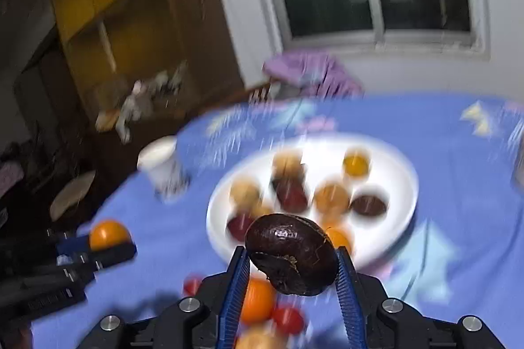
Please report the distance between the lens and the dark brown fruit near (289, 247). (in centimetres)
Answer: It's about 10.2 centimetres away.
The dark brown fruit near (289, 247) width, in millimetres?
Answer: 39 millimetres
